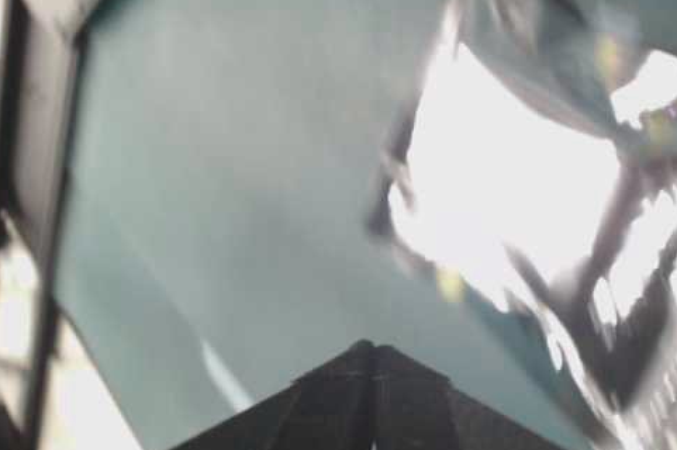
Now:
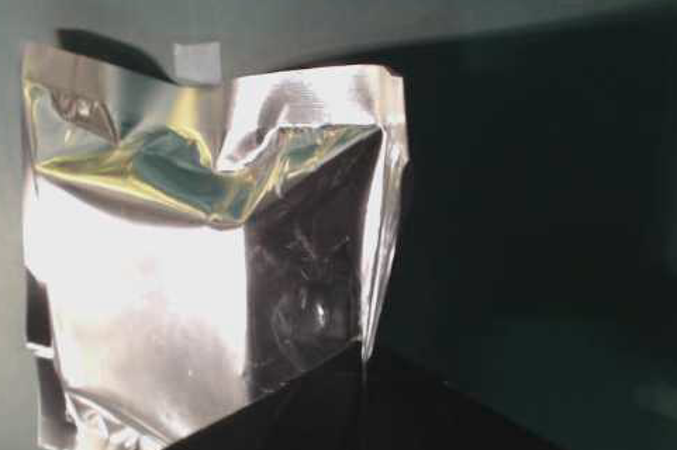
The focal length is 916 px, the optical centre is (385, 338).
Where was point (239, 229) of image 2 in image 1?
[624, 162]
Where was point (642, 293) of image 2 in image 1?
out of view
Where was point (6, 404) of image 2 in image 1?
[309, 200]
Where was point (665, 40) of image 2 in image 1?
out of view
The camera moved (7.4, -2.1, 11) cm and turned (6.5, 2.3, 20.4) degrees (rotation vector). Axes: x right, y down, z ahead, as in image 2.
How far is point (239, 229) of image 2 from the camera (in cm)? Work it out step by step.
Same point in image 1: (624, 162)
Lens distortion: small
Without the rotation = (624, 162) rotated by (-6.5, -2.3, -20.4) degrees = (526, 203)
Parallax in x = 526 - 239 = 287 px
Pixels from centre = 526 - 385 = 141 px
Depth = (focal length * move right - pixels from centre * move ahead) / parallax = (916 * 7.4 - 141 * 11) / 287 = (6778.4 - 1551) / 287 = 5227.4 / 287 = 18.2 cm
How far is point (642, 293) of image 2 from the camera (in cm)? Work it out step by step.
Same point in image 1: out of view, so can't triangulate
Depth: about 13.6 cm
